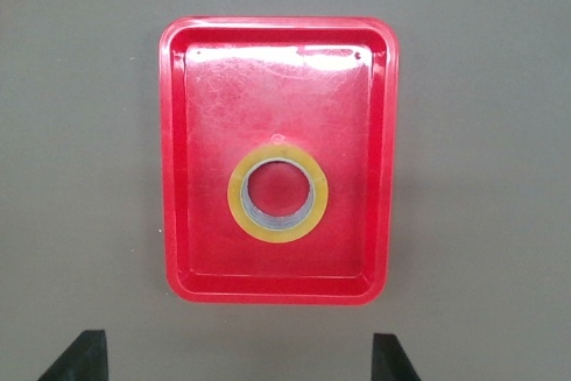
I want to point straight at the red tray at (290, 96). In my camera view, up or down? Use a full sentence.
In the camera picture, the vertical way to aim at the red tray at (290, 96) is up.

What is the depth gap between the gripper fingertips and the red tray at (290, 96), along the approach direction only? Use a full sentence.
Moving straight along its axis, the tool tip reaches the level of the red tray at (290, 96) after 0.384 m.

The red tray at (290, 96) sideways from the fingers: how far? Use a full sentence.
For the fingers to line up with the red tray at (290, 96), the hand should shift 0.034 m to the right.

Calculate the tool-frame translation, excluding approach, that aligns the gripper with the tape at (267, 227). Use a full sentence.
In the end effector's frame, pointing the fingers straight at the tape at (267, 227) calls for a shift of 0.006 m to the right and 0.034 m down.

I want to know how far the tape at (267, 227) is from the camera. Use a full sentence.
The tape at (267, 227) appears at a camera distance of 0.509 m.

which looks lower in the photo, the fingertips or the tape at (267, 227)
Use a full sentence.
The fingertips are lower in the photo.

